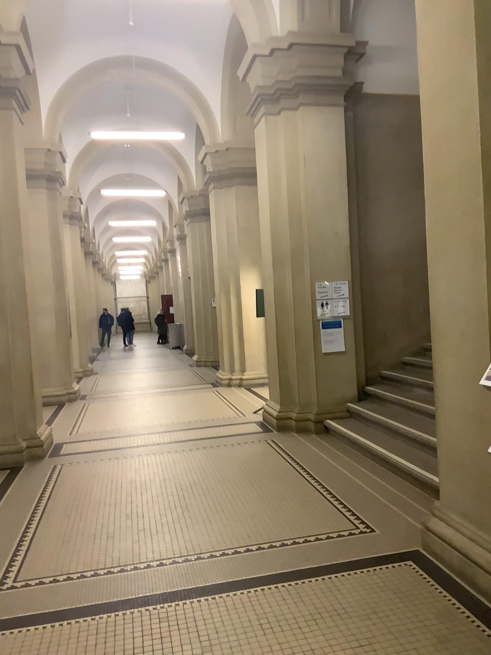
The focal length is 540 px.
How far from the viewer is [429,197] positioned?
3.12 meters

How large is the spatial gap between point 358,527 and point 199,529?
1.11 m

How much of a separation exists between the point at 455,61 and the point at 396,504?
300 centimetres

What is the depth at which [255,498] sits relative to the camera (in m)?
4.40

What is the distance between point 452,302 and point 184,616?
2227 millimetres

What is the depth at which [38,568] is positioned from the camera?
3398 mm

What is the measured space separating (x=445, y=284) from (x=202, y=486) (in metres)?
2.79

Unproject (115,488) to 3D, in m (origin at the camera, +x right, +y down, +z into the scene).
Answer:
(-1.14, 1.48, 4.78)

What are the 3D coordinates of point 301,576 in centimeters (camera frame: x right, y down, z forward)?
(33, 147, 312)

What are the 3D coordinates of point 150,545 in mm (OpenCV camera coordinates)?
(-628, 1509, 3646)

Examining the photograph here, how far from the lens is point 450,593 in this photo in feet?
9.36

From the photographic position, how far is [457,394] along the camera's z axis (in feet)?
10.2

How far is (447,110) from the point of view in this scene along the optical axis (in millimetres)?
2939

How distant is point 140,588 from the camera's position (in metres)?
3.09

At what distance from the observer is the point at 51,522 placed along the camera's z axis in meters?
4.12

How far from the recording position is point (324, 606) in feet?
9.17
